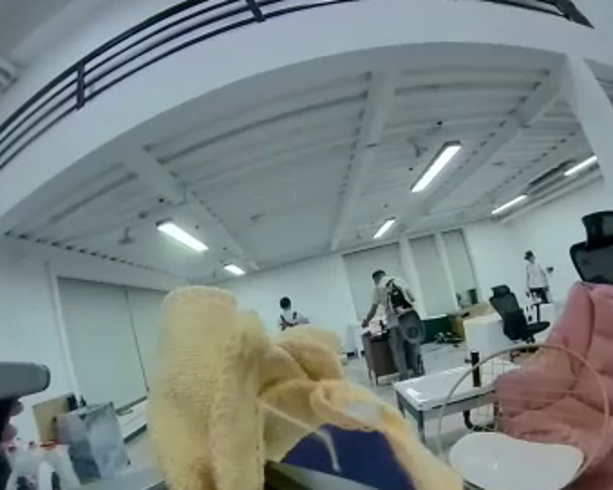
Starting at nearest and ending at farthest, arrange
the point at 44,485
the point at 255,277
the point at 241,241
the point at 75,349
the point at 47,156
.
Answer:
the point at 44,485
the point at 47,156
the point at 75,349
the point at 241,241
the point at 255,277

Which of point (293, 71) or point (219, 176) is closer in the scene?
point (293, 71)

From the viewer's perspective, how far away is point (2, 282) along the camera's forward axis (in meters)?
1.755

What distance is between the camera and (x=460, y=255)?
20.037 ft

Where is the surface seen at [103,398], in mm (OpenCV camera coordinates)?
(-2838, 2094, 2705)

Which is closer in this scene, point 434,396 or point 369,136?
point 434,396

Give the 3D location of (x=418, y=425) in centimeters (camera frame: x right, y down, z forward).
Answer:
(61.2, 84.9, 116.7)

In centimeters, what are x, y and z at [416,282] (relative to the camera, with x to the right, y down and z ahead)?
(243.1, 74.7, 601.6)

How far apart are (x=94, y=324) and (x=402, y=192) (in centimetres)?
547.1

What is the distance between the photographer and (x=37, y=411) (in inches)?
60.13

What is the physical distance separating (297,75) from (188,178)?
1580mm

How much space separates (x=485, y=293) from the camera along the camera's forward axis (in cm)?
570.0

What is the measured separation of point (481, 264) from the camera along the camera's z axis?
588.1 centimetres

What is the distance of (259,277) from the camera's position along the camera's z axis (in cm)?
597.7

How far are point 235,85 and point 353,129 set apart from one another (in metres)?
1.565

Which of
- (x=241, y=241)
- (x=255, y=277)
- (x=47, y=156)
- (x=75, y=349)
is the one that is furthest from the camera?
(x=255, y=277)

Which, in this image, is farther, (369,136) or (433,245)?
(433,245)

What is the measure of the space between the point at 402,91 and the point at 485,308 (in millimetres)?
5108

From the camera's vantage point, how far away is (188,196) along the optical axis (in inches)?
111.82

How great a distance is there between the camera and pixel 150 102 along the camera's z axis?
5.033ft

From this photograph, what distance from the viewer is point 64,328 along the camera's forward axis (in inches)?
94.17

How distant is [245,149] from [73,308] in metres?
3.084

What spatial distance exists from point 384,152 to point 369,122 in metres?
0.982
